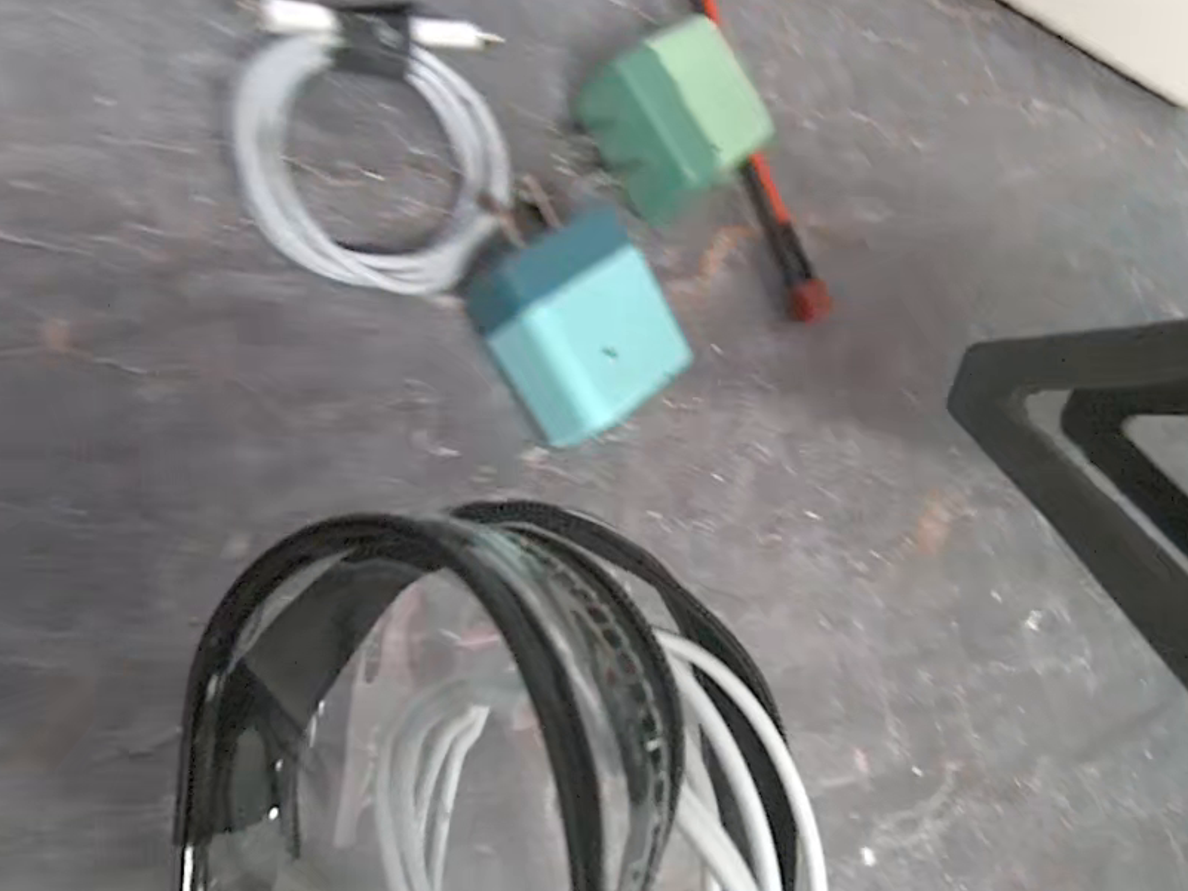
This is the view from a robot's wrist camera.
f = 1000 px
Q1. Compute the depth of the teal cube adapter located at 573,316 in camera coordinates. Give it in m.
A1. 0.242 meters from the camera.

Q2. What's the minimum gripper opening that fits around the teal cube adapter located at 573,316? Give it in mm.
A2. 46 millimeters

